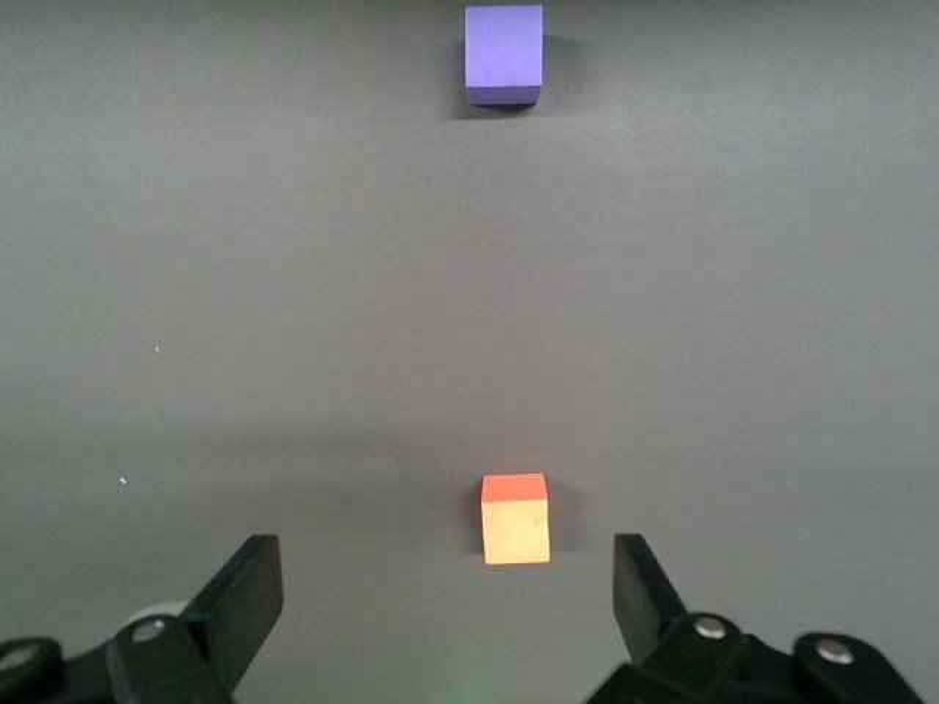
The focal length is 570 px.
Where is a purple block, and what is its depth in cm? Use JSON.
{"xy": [503, 33], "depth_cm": 45.1}
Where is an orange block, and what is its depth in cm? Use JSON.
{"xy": [517, 539], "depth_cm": 52.6}
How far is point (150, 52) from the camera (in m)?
0.514
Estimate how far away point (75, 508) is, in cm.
60.0
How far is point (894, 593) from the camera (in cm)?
57.5
